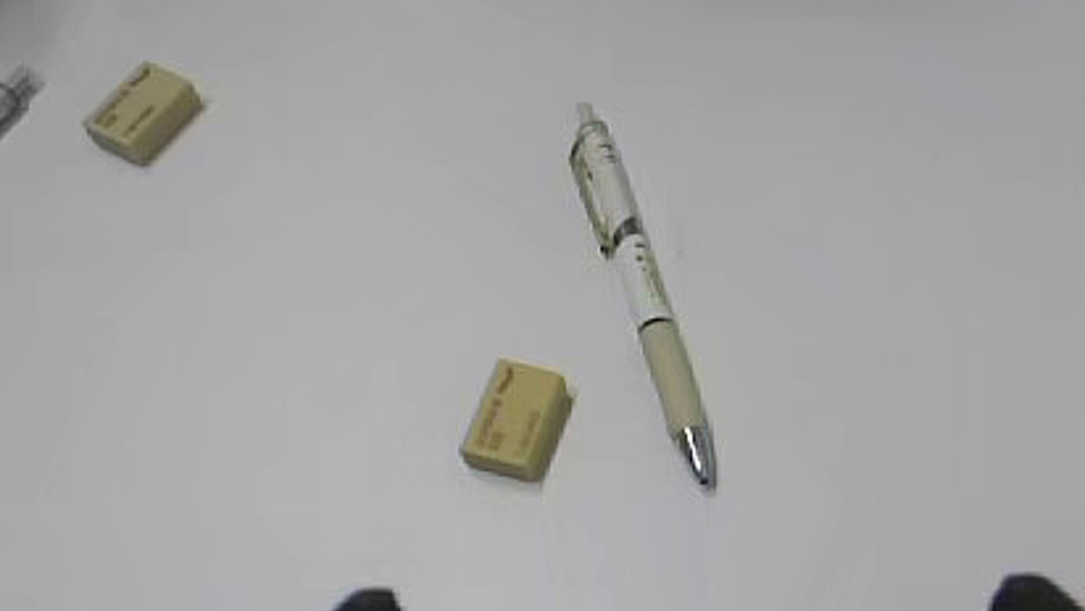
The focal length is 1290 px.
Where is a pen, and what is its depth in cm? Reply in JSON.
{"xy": [643, 304], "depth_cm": 39.3}
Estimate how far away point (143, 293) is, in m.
0.410
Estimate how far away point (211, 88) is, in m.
0.451
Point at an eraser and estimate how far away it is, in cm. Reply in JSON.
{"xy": [517, 417], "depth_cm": 37.1}
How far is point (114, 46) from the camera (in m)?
0.462
